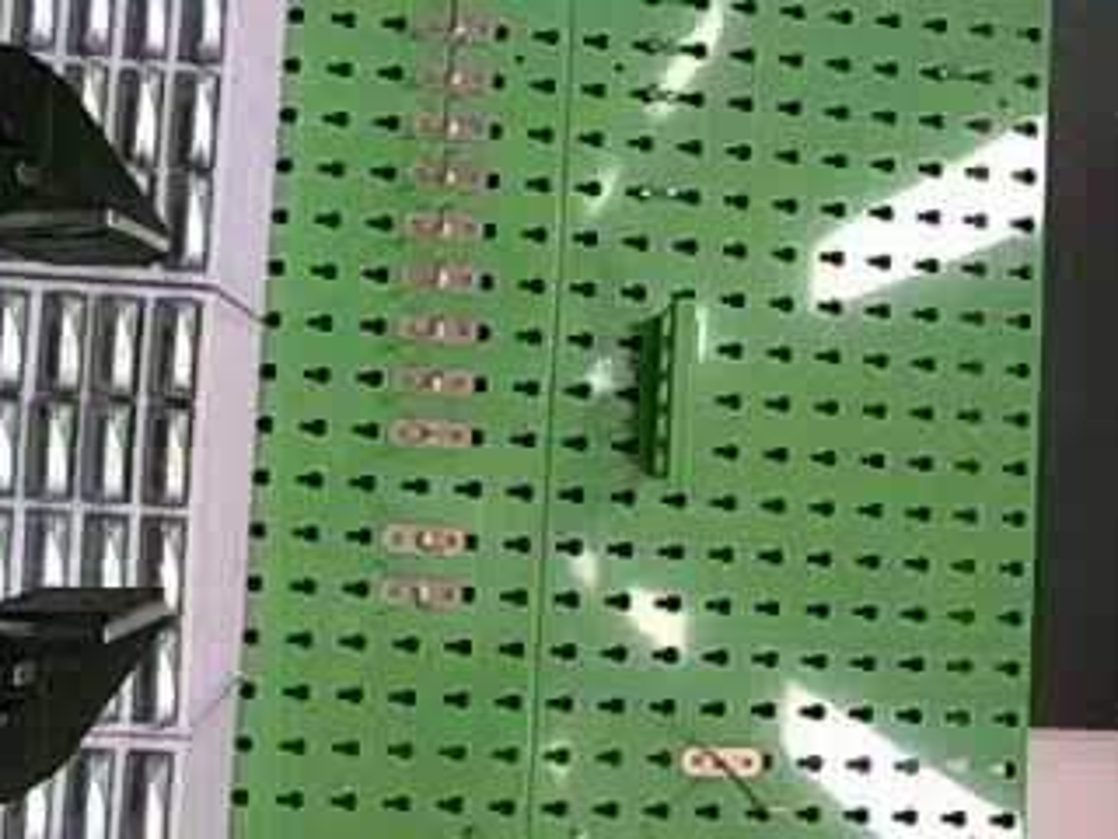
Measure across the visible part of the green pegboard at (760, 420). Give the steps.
True span ~ 76.3 cm
Opposite edges: (265, 409), (1030, 426)
Apparent span = sqrt((1030 - 265)**2 + (426 - 409)**2) = 765 px
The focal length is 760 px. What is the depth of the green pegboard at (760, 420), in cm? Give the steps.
Distance = focal length * true span / apparent span = 760 * 76.3 / 765 = 75.8 cm
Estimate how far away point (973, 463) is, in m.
0.757
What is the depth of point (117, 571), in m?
0.551
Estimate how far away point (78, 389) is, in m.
0.550
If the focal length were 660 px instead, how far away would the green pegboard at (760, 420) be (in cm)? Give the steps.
Distance = focal length * true span / apparent span = 660 * 76.3 / 765 = 65.8 cm
